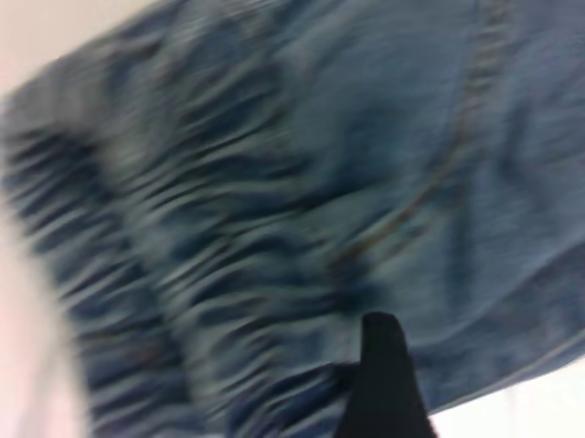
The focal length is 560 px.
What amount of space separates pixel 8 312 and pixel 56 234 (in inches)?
1.05

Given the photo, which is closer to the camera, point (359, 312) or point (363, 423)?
point (363, 423)

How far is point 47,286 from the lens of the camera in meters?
0.171

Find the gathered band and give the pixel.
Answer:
[182, 273]

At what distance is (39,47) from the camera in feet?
0.568

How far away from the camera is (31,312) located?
17.0cm

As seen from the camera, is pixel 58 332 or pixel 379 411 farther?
pixel 58 332

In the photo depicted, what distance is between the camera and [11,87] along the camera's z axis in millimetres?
172

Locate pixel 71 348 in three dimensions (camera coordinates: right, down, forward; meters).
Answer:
(-0.068, 0.037, 0.171)

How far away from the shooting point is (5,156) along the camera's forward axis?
17.2 cm

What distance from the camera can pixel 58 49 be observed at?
17.4 cm

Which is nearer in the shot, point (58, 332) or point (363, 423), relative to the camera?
point (363, 423)

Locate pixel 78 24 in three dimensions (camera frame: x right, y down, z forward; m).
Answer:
(-0.068, -0.063, 0.175)

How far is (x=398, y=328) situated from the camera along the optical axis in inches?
4.48

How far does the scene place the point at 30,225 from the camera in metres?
0.172

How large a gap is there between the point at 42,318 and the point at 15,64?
0.078 m

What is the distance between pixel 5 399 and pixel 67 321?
0.028 metres
